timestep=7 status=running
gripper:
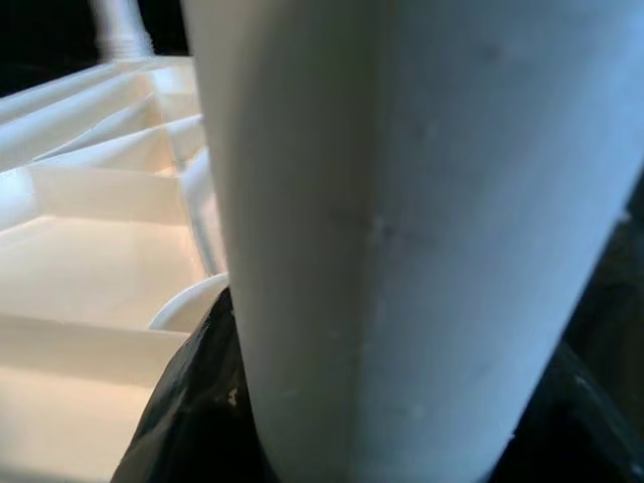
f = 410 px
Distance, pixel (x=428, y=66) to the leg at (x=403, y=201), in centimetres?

Roughly 1.4 cm in a straight line.

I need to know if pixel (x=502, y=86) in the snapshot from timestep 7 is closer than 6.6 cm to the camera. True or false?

true

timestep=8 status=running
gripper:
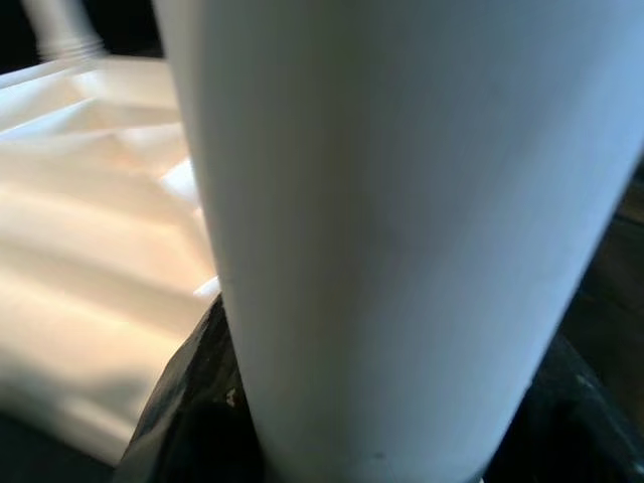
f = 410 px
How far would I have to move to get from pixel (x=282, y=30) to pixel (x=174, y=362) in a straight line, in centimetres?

roughly 5.2 cm

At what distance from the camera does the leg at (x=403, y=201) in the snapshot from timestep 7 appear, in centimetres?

Its depth is about 4.4 cm.

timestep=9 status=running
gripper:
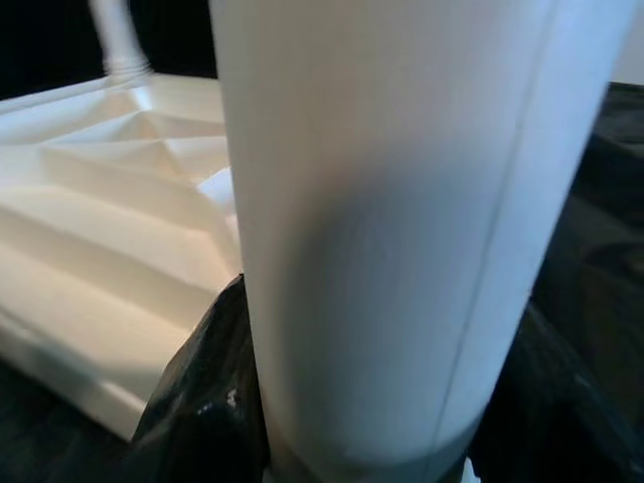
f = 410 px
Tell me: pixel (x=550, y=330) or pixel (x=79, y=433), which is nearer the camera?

That would be pixel (x=550, y=330).

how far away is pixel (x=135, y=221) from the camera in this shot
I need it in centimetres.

It's 21.3 cm away.

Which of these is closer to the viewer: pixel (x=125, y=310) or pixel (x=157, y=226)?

Pixel (x=125, y=310) is closer to the camera.

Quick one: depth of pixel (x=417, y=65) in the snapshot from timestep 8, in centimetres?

Estimated at 4.1 cm.

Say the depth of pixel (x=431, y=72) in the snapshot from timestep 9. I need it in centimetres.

About 4.3 cm from the camera.

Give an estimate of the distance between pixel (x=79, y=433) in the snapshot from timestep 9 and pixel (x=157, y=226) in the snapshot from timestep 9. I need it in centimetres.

About 10.1 cm.

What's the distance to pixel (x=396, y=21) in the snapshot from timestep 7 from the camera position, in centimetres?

Approximately 3.7 cm.

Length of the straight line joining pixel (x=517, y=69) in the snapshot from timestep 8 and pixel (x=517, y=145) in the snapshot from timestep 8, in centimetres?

I get 0.8 cm.

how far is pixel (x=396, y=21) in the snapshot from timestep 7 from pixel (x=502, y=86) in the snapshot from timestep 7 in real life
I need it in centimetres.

~1.2 cm

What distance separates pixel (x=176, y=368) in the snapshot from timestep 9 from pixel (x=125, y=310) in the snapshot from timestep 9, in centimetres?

The distance is about 10.6 cm.

